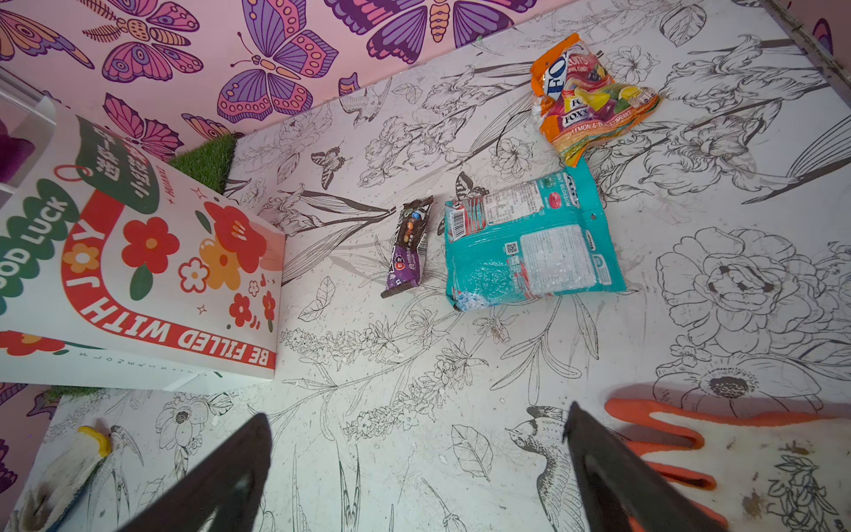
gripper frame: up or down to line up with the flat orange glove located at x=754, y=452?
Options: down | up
down
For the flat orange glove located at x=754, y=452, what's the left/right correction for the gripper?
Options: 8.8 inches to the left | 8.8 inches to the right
8.8 inches to the right
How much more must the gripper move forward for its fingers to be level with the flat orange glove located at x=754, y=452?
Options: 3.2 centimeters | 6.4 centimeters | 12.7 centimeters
6.4 centimeters
